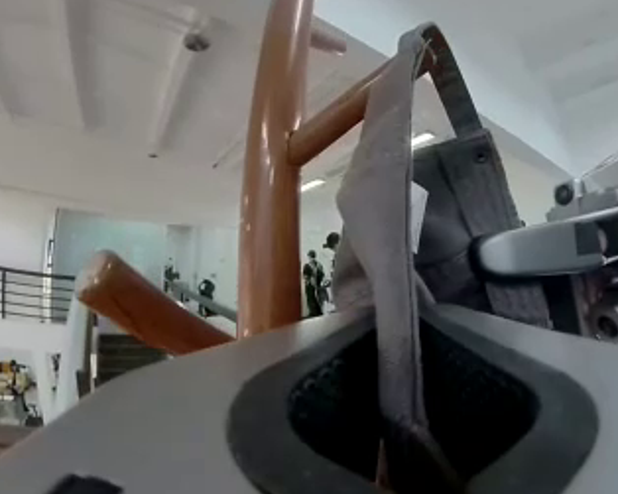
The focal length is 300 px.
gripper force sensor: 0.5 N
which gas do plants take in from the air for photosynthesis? carbon dioxide
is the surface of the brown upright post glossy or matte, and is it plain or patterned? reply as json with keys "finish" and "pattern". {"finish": "glossy", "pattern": "plain"}
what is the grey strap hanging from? it's hanging from a peg on the brown wooden stand.
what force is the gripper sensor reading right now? the gripper force sensor reads 0.5 N.
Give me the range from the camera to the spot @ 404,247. 10 cm
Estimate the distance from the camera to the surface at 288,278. 14 cm
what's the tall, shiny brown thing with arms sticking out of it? it looks like a wooden coat stand.
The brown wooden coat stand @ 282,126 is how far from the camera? 15 cm
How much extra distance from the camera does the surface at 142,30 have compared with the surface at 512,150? 42 cm
